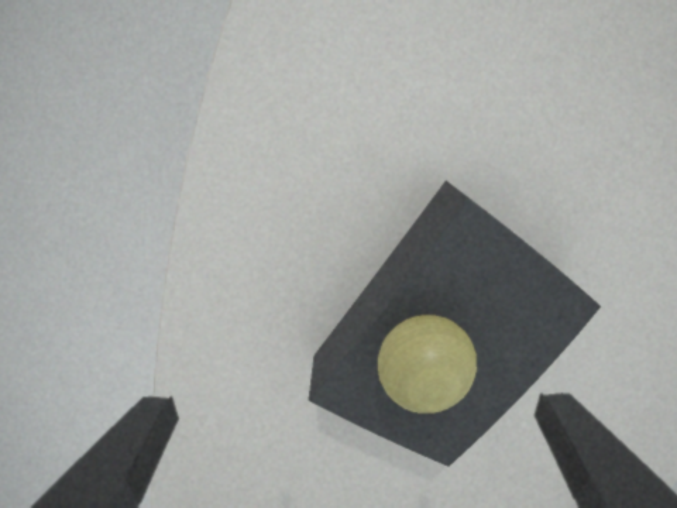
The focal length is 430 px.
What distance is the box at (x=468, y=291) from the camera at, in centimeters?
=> 19.2 cm
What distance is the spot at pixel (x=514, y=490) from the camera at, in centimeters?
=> 30.2 cm
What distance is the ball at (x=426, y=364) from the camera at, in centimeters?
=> 16.0 cm
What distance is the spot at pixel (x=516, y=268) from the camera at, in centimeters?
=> 18.8 cm
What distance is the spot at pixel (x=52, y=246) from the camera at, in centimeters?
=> 89.0 cm
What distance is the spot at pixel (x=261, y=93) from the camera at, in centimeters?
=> 20.8 cm
